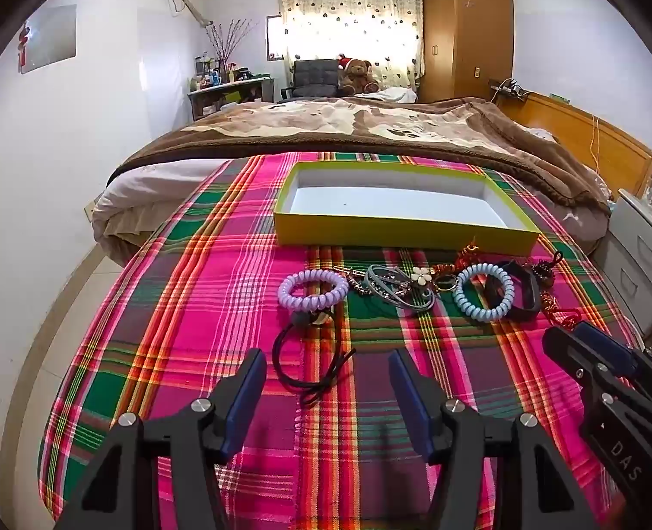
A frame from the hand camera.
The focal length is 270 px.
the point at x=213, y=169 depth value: 55 cm.
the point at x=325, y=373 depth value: 15 cm.
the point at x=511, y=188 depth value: 38 cm.
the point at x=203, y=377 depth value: 15 cm.
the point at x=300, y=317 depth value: 17 cm.
